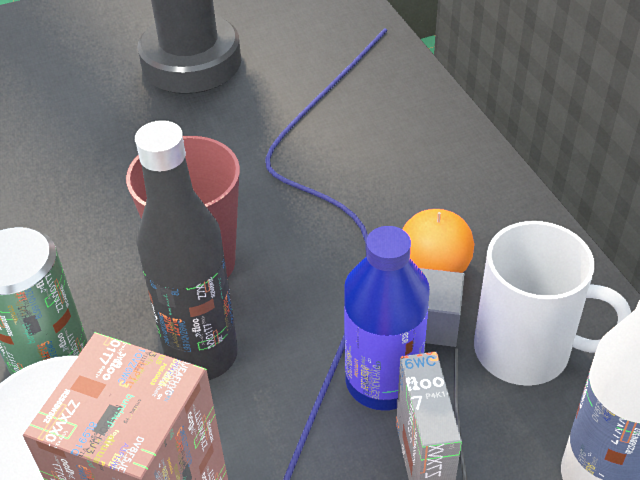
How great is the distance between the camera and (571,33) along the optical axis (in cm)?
110.7

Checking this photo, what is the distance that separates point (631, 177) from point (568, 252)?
1.356 ft

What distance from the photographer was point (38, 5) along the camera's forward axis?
1.132 m

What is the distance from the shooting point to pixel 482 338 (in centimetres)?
73.4

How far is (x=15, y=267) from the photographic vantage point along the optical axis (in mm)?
672

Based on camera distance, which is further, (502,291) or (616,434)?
(502,291)

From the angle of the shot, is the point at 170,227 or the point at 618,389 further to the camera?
the point at 170,227

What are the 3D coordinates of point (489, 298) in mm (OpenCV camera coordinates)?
(127, 44, 697)

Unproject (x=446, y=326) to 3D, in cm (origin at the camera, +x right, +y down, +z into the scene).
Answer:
(10.1, 6.9, 74.6)

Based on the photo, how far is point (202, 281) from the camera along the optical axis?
2.185 feet

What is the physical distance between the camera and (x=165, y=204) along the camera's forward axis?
623 mm

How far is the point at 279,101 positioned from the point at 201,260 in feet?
1.241

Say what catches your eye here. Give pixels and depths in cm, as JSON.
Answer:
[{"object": "bottle", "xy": [183, 257], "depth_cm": 64.4}]

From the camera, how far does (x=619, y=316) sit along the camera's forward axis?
0.689m

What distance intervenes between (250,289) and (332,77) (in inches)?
12.21

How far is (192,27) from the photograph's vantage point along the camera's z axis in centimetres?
97.0

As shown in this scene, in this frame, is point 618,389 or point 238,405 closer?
point 618,389

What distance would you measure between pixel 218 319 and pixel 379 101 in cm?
37.6
